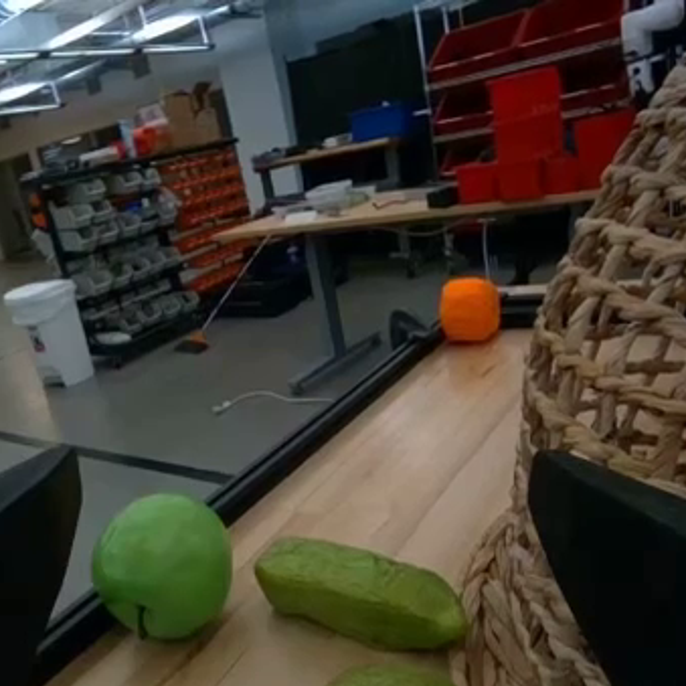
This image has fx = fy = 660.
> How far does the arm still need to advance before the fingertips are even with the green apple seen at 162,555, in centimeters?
20.5 centimeters
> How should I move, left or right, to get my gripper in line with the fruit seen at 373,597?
right
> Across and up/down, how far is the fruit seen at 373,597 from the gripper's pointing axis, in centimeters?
4.6 centimeters to the right; 16.4 centimeters down
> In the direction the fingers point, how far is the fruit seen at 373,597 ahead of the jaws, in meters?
0.173 meters
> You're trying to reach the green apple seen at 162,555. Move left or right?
left
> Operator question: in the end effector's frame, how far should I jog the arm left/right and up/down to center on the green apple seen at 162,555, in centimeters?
6.4 centimeters to the left; 16.2 centimeters down
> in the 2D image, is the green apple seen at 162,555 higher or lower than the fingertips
lower
